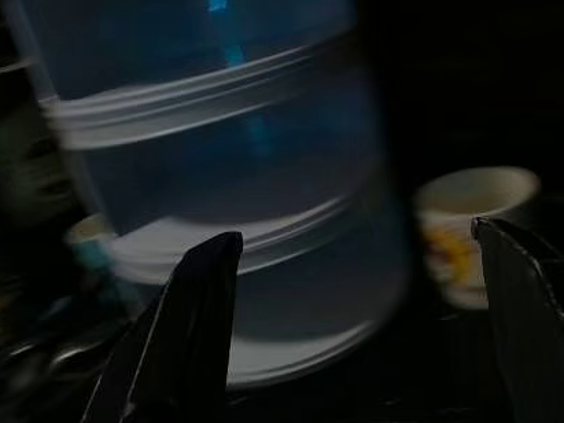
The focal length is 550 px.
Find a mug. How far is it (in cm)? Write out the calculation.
Pixel: (497, 192)
Endpoints: (436, 280), (493, 168)
Apparent span = sqrt((493 - 436)^2 + (280 - 168)^2) = 126 px
Actual span: about 10.6 cm
Depth = focal length * actual span / apparent span = 550 * 10.6 / 126 = 46.3 cm
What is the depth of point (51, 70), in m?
0.394
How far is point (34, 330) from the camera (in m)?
0.595
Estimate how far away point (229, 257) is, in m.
0.097
